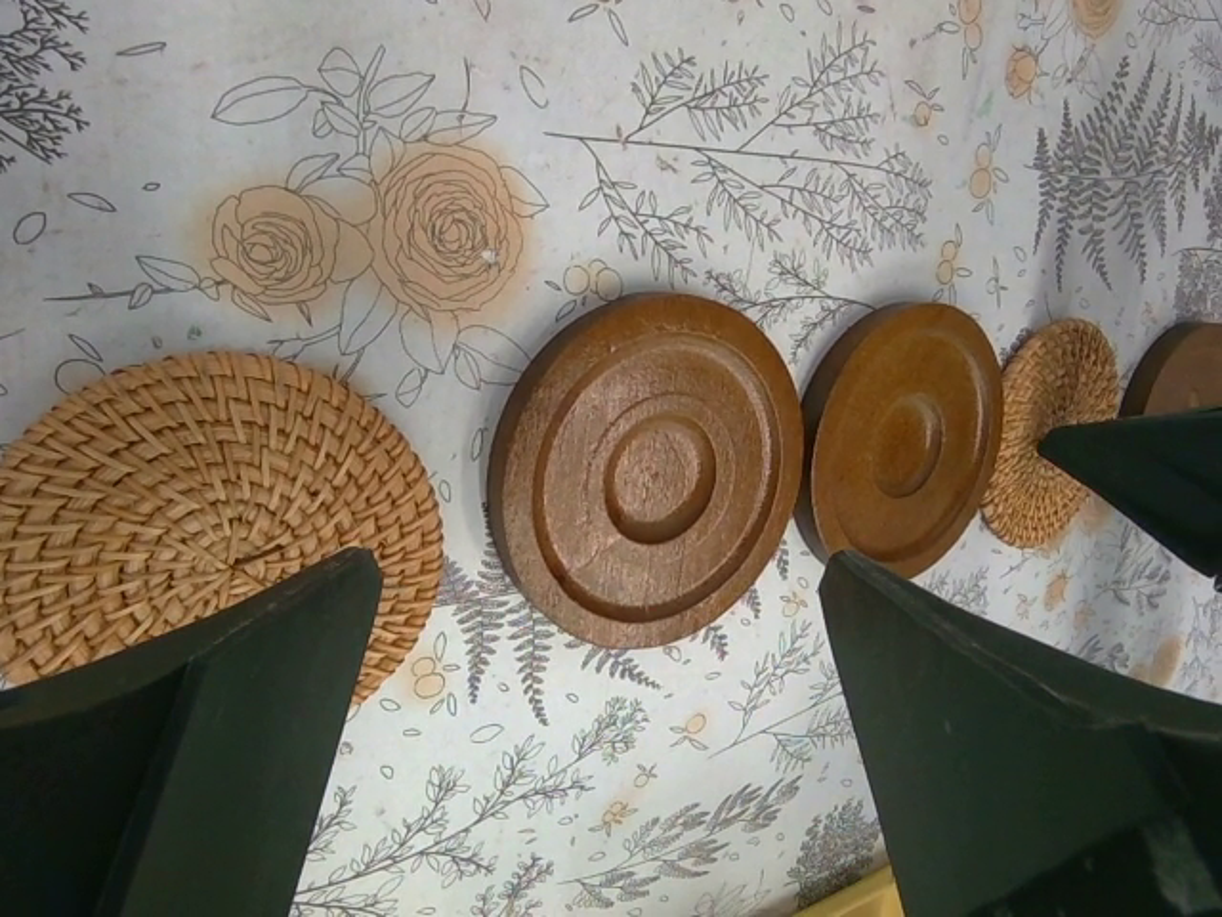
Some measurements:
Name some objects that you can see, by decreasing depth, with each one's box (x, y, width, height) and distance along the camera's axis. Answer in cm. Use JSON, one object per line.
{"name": "round wooden coaster", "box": [798, 304, 203, 273], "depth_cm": 28.3}
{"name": "round wooden coaster", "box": [489, 294, 313, 354], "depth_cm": 22.5}
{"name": "round wicker placemat", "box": [0, 353, 443, 348], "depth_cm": 16.0}

